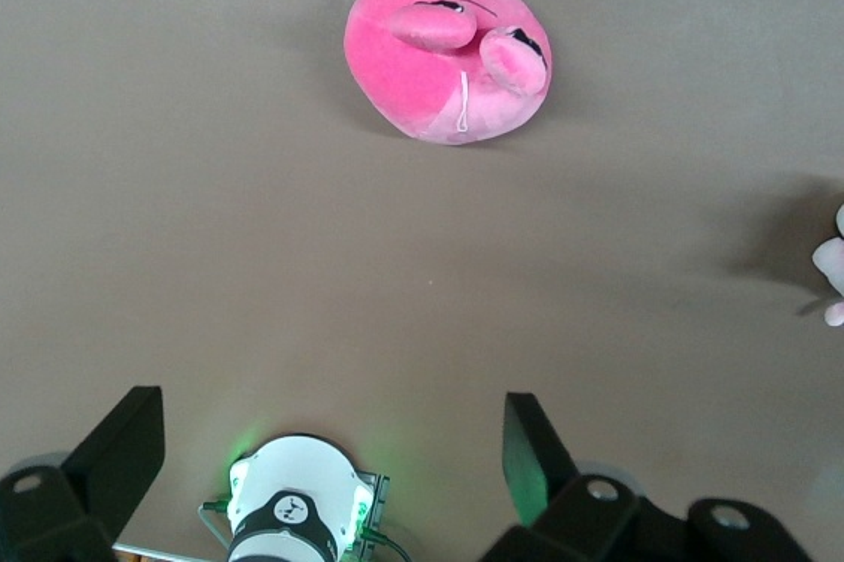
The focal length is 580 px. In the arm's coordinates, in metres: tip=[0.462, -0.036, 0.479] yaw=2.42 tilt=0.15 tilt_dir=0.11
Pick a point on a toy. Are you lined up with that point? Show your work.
Toy: at (447, 50)
Where the gripper would land: (404, 181)
Error right in the image ≈ 0.040 m
Error up in the image ≈ 0.122 m
Image right, in the arm's axes = (cos(yaw), sin(yaw)) = (cos(2.42), sin(2.42)) = (-0.751, 0.661)
Image up, in the arm's axes = (-sin(yaw), cos(yaw)) = (-0.661, -0.751)
Move = error right · image right + error up · image up = 0.040 · (-0.751, 0.661) + 0.122 · (-0.661, -0.751) = (-0.111, -0.065) m
New position = tip + move = (0.462, -0.036) + (-0.111, -0.065) = (0.351, -0.101) m
Length of the move = √((-0.111)² + (-0.065)²) = 0.129 m
Lined up (within 0.02 m)? 0.129 ≥ 0.02, so no
